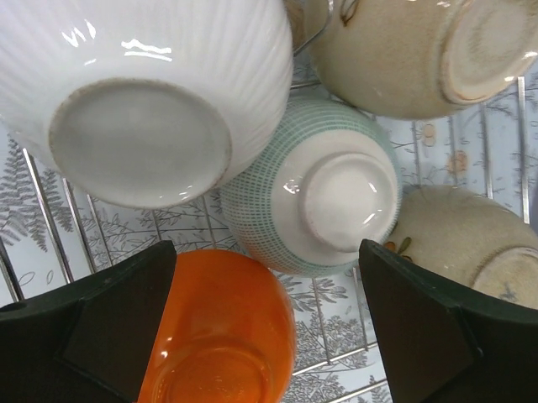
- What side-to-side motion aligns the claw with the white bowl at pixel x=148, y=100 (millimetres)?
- left 32 millimeters
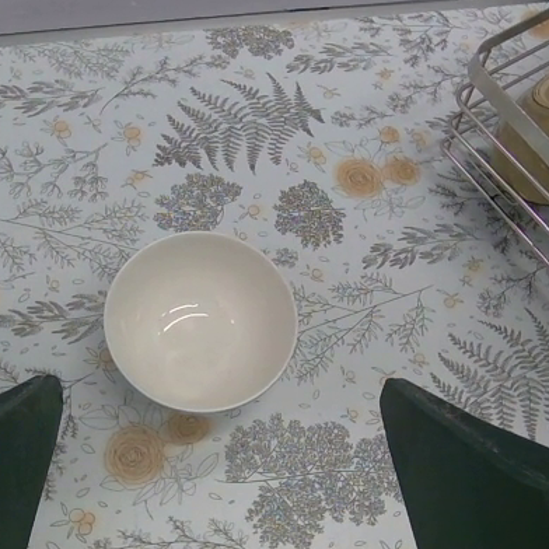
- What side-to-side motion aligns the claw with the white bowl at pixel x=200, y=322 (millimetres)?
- left 17 millimeters
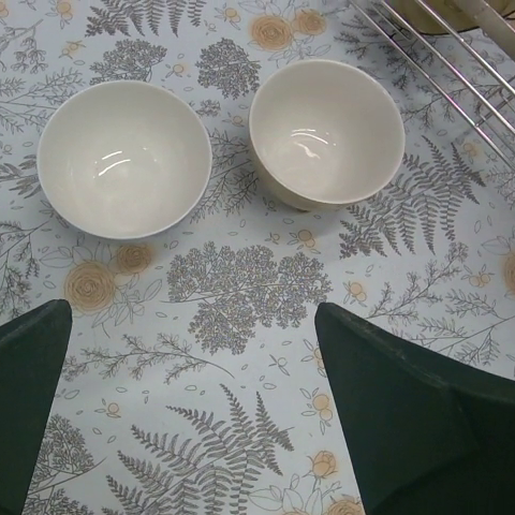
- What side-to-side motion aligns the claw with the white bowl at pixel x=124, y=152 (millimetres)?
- left 55 millimeters
